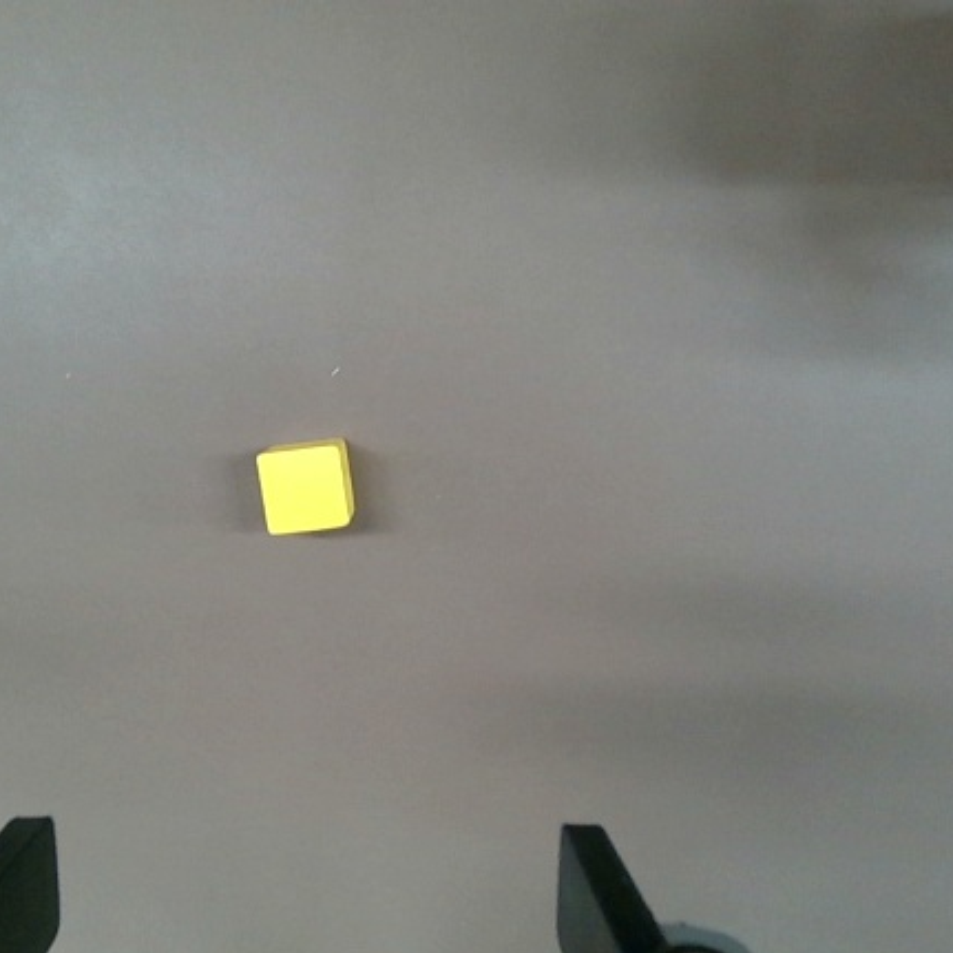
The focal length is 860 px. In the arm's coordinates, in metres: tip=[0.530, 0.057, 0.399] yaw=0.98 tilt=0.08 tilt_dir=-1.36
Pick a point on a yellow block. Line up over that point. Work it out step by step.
Yellow block: at (306, 476)
Where the gripper would land: (384, 519)
Offset right in the picture ≈ -0.043 m
Offset up in the picture ≈ 0.034 m
Picture right, in the arm's axes = (cos(yaw), sin(yaw)) = (cos(0.98), sin(0.98)) = (0.557, 0.830)
Picture up, in the arm's axes = (-sin(yaw), cos(yaw)) = (-0.830, 0.557)
Move = offset right × picture right + offset up × picture up = -0.043 × (0.557, 0.830) + 0.034 × (-0.830, 0.557) = (-0.052, -0.017) m
Target = tip + move = (0.530, 0.057) + (-0.052, -0.017) = (0.478, 0.040) m
Length of the move = √((-0.052)² + (-0.017)²) = 0.055 m
Lined up already (within 0.02 m)? 0.055 ≥ 0.02, so no
